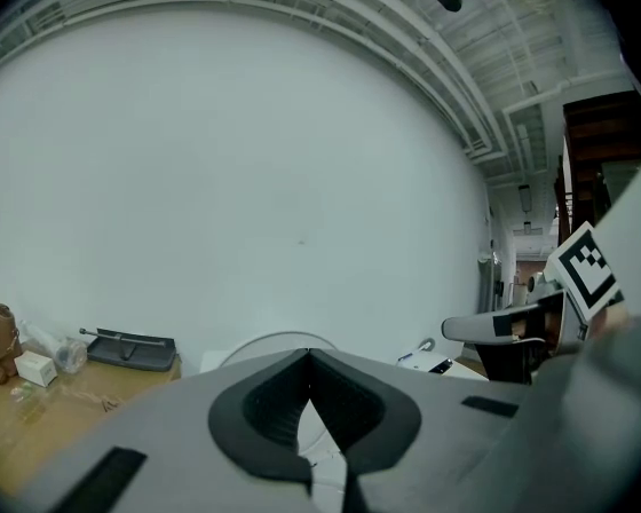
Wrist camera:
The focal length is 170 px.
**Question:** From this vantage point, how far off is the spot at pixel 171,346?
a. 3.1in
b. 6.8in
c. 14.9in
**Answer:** c

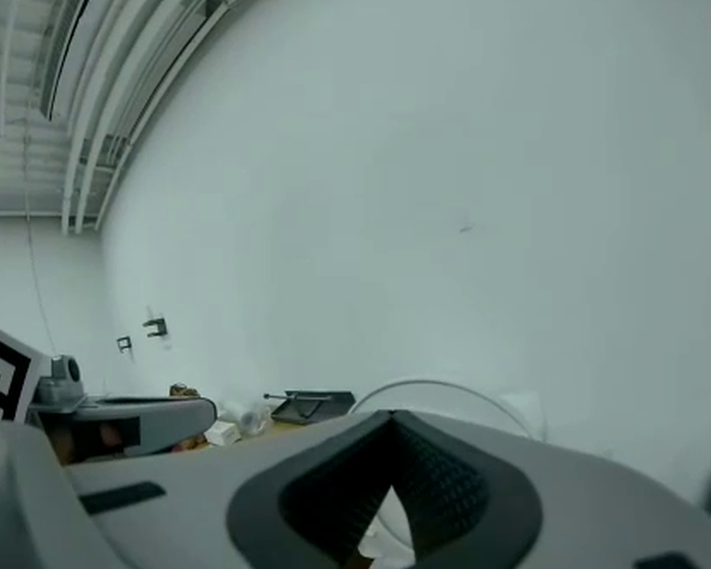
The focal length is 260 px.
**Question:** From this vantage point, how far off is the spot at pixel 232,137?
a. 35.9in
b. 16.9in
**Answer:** a

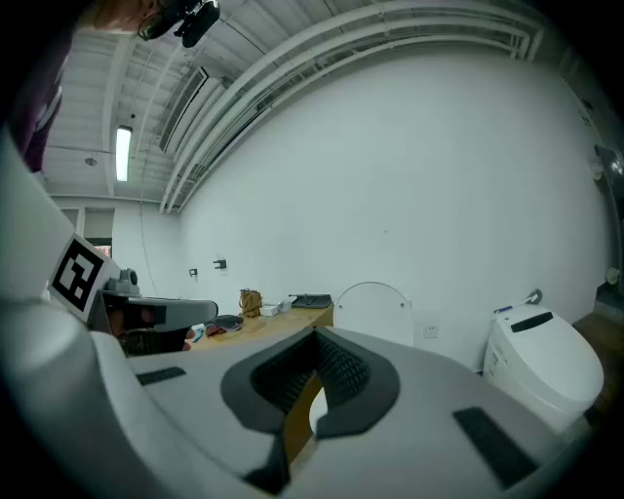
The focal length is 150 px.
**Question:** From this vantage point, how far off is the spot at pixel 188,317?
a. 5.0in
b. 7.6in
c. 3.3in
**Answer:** a

